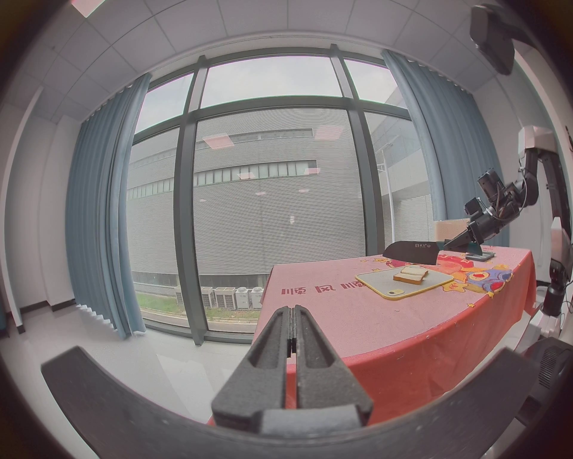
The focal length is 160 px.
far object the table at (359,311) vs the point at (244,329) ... The point at (244,329).
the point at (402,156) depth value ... 114.3 centimeters.
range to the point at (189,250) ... 108.1 centimeters.
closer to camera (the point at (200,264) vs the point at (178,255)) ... The point at (178,255).
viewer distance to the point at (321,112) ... 116.0 centimeters.
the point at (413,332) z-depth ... 17.2 centimeters.
